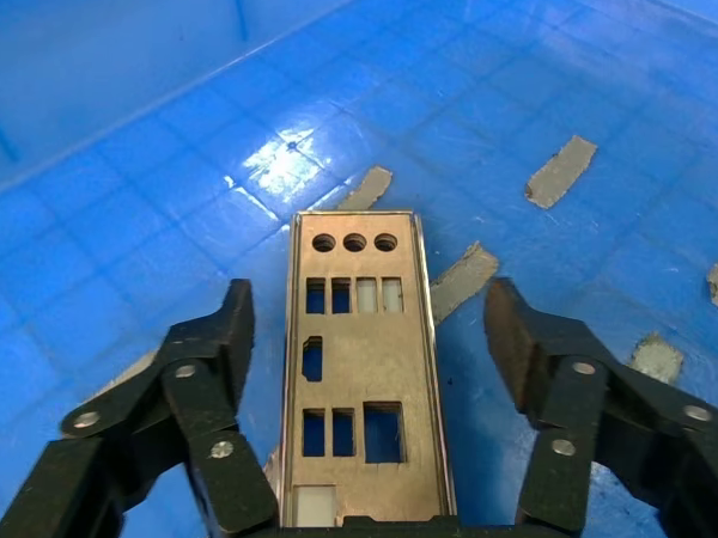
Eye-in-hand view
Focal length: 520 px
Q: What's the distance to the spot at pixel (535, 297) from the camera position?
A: 7.2 inches
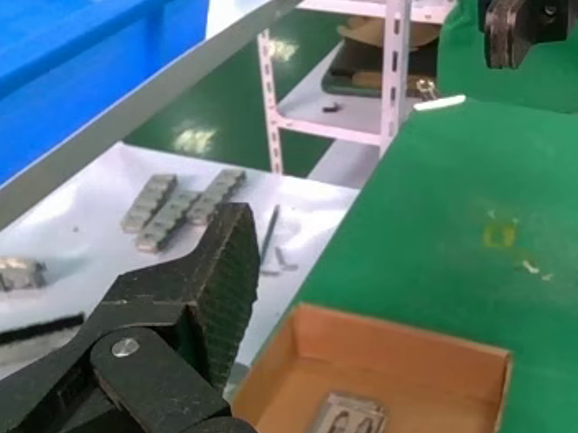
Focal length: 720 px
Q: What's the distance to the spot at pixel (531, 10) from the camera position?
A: 10.5 inches
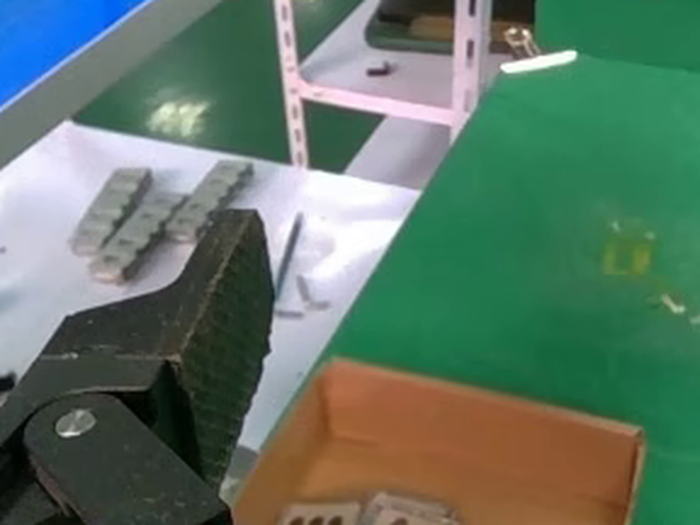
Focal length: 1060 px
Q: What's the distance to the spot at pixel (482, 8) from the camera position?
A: 35.2 inches
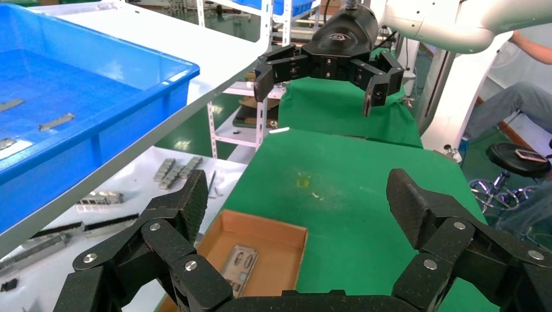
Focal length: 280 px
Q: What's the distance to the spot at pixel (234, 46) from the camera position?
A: 29.4 inches
